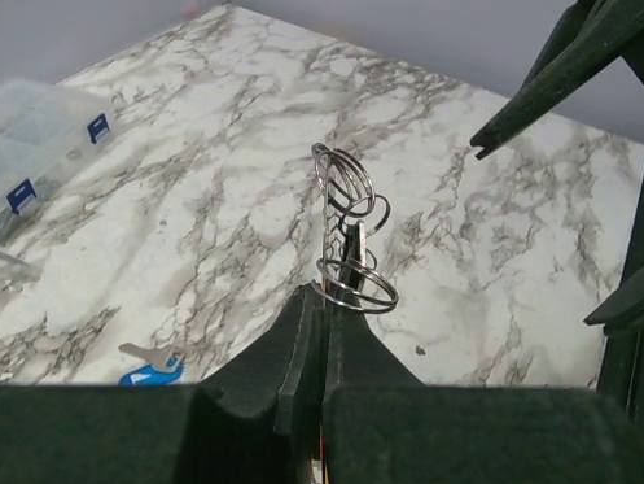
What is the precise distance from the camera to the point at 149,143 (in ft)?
1.96

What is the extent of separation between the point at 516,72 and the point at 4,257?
67.1 centimetres

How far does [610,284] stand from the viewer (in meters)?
0.48

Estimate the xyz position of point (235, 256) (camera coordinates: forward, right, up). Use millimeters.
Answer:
(484, -81, -13)

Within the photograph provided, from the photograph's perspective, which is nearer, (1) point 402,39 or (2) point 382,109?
(2) point 382,109

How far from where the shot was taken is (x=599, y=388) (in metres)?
0.41

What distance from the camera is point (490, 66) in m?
0.73

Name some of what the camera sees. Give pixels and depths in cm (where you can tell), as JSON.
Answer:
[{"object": "blue key", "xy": [152, 370], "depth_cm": 39.9}, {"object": "clear compartment box", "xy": [7, 151]}]

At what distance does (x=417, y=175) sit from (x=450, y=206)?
0.191ft

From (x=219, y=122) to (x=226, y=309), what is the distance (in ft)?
0.93

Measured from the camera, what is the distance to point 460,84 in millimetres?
728

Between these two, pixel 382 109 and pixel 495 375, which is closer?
pixel 495 375

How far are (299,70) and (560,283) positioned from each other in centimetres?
46.3

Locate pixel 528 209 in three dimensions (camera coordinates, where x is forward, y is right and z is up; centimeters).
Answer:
(55.0, 22.8, 3.6)

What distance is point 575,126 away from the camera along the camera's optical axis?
0.67 meters

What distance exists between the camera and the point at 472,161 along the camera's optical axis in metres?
0.60

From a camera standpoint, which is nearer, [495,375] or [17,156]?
[495,375]

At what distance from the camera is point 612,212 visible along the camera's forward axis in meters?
0.55
